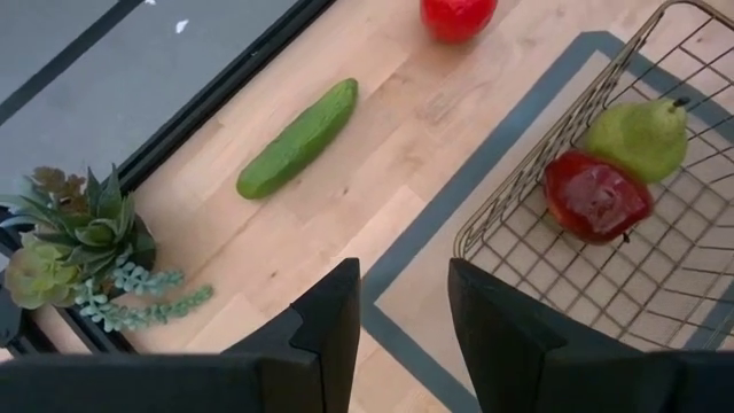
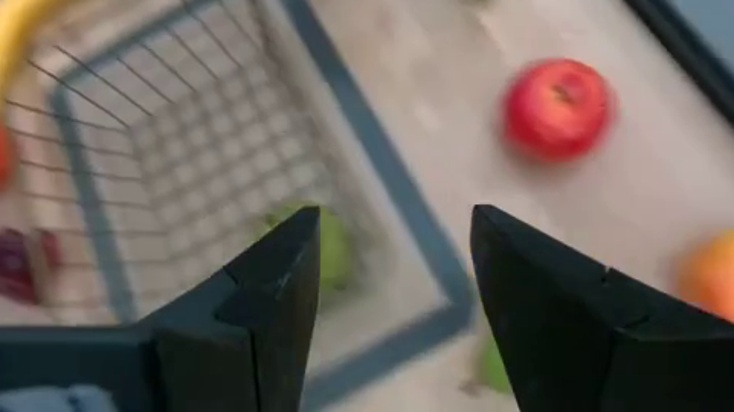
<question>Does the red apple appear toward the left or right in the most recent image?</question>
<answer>Right</answer>
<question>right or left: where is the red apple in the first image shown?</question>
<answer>Right</answer>
